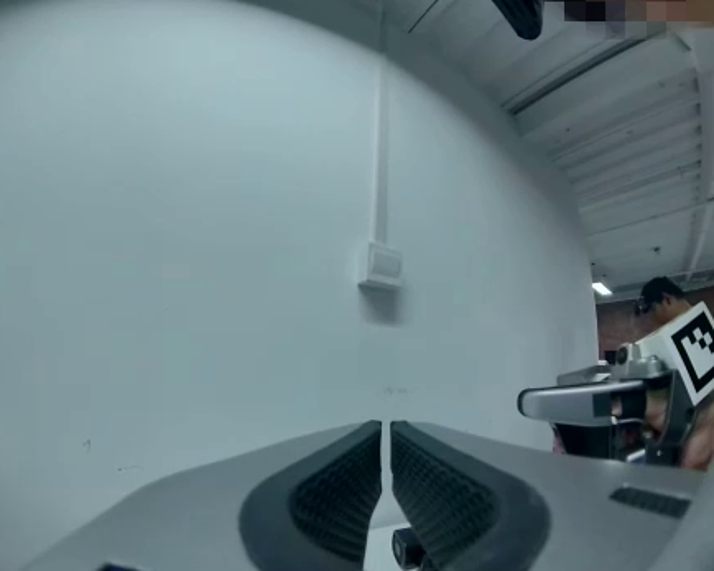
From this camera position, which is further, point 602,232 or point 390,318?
point 602,232

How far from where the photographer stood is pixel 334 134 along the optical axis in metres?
0.562

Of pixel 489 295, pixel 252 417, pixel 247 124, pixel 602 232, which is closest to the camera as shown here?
pixel 252 417

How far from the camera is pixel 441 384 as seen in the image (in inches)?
22.35

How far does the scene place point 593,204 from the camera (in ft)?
6.095

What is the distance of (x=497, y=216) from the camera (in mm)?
840

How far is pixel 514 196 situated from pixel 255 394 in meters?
1.188

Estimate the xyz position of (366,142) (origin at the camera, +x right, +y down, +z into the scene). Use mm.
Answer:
(19, -374, 603)

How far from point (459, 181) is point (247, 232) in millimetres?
682

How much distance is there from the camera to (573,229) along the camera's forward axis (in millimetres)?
1399

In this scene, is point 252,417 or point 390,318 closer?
point 252,417

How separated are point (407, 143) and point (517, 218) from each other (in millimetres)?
604

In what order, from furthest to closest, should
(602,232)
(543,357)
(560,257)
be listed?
(602,232) → (560,257) → (543,357)

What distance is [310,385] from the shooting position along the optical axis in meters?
0.428

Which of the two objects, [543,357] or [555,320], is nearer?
[543,357]

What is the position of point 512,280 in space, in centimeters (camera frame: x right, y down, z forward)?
(56.8, -2.5, 81.1)

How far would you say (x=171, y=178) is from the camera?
1.250ft

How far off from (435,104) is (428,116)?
0.360 feet

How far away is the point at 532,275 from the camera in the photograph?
2.956 feet

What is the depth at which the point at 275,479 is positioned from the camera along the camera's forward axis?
0.206 ft

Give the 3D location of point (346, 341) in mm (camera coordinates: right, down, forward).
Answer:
(-22, 110, 478)

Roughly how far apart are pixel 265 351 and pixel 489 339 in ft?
2.072

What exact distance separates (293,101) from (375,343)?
0.601m
